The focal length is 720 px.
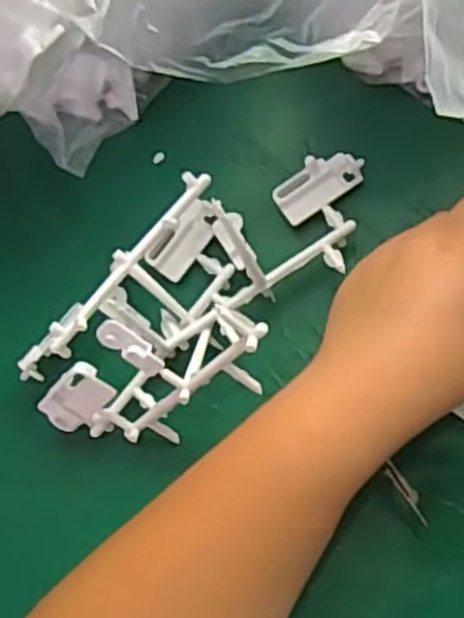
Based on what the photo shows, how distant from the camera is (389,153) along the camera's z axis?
0.421 m

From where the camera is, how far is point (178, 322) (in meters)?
0.408

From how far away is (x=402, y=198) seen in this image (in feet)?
1.345

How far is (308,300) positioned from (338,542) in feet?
0.438

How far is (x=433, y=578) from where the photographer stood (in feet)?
1.145

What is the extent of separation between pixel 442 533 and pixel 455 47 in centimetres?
23.5

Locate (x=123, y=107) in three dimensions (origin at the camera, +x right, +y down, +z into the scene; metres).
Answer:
(-0.061, -0.113, 0.460)

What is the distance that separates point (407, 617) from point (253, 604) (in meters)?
0.093

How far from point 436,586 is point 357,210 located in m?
0.208

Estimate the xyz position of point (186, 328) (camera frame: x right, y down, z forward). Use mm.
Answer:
(-23, 13, 402)

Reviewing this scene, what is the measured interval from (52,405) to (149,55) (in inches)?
7.75

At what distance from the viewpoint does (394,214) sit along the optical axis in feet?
1.335

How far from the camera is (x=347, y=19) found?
0.297m

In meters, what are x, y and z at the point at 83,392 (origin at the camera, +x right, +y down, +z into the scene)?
(-0.079, 0.047, 0.399)

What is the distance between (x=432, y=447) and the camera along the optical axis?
36.7 cm

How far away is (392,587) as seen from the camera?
0.352 meters

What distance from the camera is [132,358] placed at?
1.184 ft
